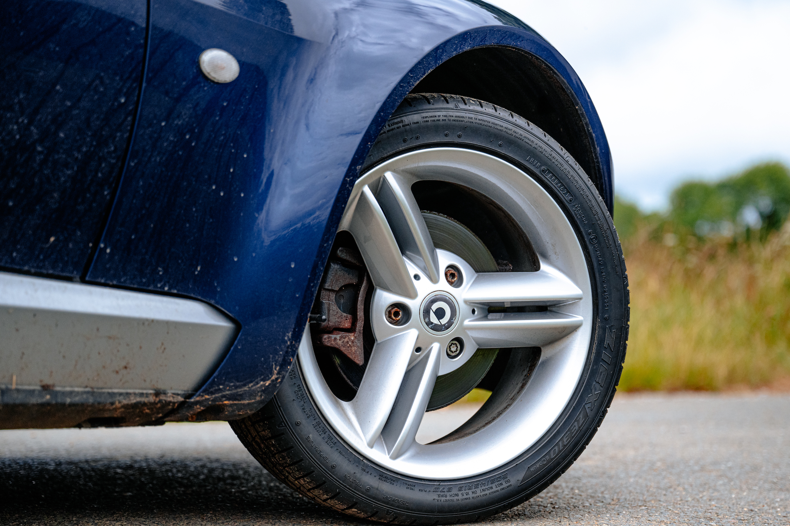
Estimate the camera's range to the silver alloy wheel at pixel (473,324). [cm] 132.0 cm
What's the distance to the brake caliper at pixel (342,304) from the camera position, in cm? 132.7 cm
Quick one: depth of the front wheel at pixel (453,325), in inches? 51.6 in
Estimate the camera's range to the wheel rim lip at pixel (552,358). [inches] 54.5 in
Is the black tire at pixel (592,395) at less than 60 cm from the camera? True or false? False
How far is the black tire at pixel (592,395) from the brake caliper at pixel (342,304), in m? 0.363 m
